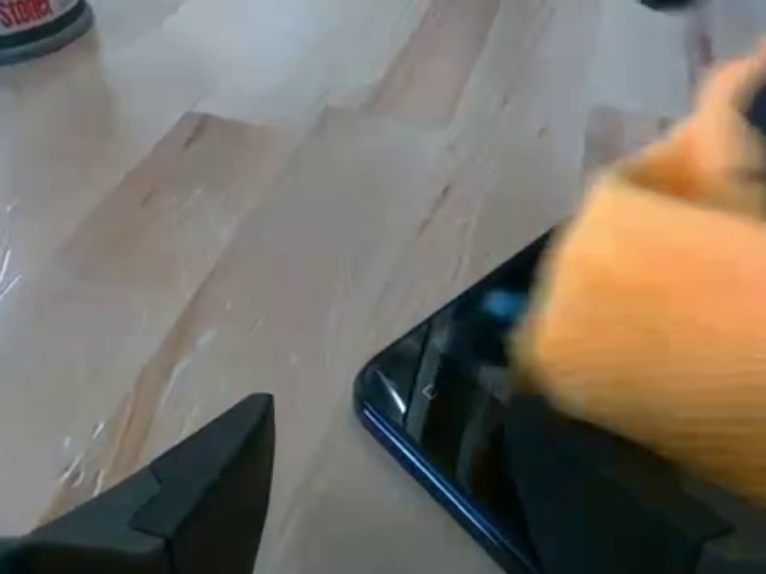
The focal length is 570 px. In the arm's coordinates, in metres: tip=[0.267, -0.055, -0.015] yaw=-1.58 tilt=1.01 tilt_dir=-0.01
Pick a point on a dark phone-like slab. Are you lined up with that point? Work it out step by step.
Dark phone-like slab: at (446, 423)
Spot straight below the gripper: (381, 470)
Gap right in the image ≈ 0.015 m
Gap up in the image ≈ 0.009 m
Image right, in the arm's axes = (cos(yaw), sin(yaw)) = (cos(-1.58), sin(-1.58)) = (-0.009, -1.000)
Image up, in the arm's axes = (-sin(yaw), cos(yaw)) = (1.000, -0.009)
Move = gap right * image right + gap up * image up = 0.015 * (-0.009, -1.000) + 0.009 * (1.000, -0.009) = (0.009, -0.015) m
Target = tip + move = (0.267, -0.055) + (0.009, -0.015) = (0.276, -0.070) m
Distance to move = sqrt(0.009^2 + (-0.015)^2) = 0.017 m
Lined up (within 0.02 m)? 0.017 < 0.02, so yes
